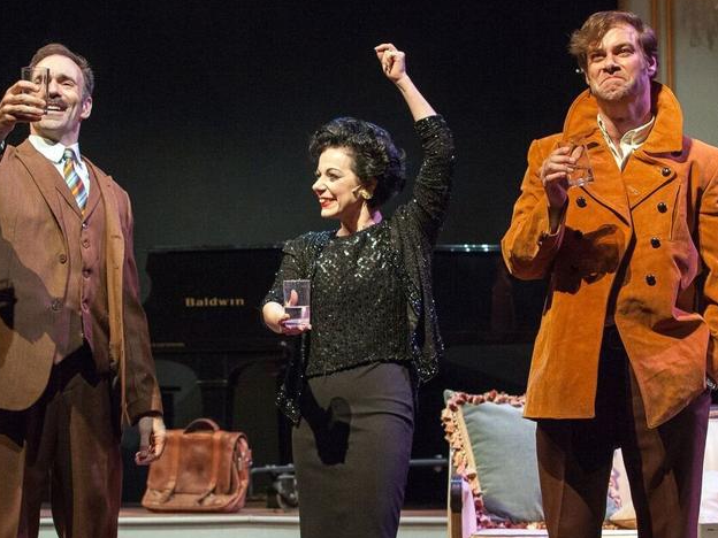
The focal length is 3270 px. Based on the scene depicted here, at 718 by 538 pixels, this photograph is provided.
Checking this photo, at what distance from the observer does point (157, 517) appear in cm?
1156

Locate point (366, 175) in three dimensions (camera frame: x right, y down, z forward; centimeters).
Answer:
(2, -22, 757)

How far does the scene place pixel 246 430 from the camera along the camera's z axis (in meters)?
16.0

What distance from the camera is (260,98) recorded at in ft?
52.8

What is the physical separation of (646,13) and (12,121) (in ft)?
27.2

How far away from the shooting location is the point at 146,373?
304 inches

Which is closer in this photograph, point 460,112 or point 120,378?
point 120,378

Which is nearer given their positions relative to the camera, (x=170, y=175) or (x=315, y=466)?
(x=315, y=466)

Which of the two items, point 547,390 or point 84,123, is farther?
point 84,123

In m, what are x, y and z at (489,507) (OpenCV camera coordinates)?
(0.40, 0.73, 10.01)

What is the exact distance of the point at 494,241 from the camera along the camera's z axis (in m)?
16.0

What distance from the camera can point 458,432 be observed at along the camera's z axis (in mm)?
10354

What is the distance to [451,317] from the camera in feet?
45.3

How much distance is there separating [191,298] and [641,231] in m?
7.45

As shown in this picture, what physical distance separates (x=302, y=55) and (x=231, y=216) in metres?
0.86

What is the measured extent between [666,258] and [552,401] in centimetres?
38

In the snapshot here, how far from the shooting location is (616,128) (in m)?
7.03

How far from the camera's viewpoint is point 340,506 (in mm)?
7263

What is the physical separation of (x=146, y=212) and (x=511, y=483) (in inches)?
248

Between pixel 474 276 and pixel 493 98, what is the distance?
223 cm

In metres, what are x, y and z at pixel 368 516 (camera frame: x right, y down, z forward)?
(0.02, 0.55, 7.22)
